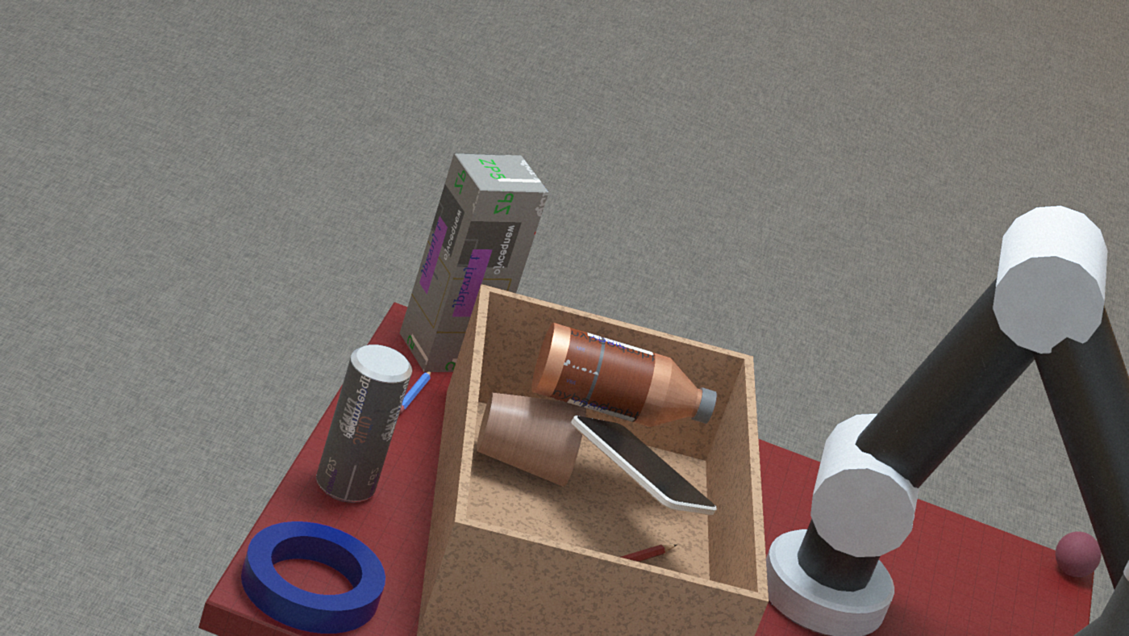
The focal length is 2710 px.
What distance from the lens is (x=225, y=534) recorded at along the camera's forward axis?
355.3cm

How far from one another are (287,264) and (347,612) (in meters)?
2.054

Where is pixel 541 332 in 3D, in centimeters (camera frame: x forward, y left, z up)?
(248.2, 2.1, -1.4)

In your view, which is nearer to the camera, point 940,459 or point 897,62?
point 940,459

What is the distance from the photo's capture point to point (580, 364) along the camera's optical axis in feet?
7.801

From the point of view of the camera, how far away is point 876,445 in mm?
2306

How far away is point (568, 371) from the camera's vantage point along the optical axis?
7.798 ft

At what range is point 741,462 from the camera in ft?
7.808

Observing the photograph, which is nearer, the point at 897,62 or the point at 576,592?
the point at 576,592

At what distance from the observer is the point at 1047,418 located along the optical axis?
14.623ft

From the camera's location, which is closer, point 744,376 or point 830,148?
point 744,376

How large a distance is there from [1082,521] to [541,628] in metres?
2.180

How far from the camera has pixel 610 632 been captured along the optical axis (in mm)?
2190

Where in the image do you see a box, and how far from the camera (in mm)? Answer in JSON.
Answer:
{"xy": [471, 250], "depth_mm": 2481}

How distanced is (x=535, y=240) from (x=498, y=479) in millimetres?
2066

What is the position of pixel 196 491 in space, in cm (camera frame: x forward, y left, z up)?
(361.6, 49.1, -23.1)

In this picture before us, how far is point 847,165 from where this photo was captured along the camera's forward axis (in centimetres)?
506.2

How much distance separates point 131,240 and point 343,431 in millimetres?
1884

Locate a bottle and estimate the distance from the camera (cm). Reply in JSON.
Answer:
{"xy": [617, 379], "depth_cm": 238.2}
